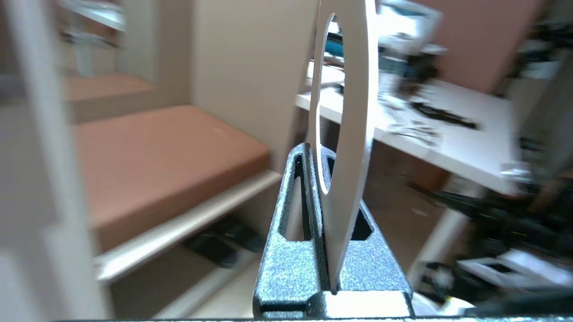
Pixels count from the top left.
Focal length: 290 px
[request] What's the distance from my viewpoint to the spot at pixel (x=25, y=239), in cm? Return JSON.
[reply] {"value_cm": 33.0}
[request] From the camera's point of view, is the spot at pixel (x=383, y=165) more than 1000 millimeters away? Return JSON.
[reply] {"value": true}
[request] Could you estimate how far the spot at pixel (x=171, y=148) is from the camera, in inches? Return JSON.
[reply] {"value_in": 34.1}
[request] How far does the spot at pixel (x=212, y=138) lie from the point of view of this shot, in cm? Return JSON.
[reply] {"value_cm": 96.8}
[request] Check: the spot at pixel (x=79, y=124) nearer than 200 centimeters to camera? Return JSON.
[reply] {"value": true}
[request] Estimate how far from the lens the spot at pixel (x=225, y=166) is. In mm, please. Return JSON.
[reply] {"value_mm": 853}
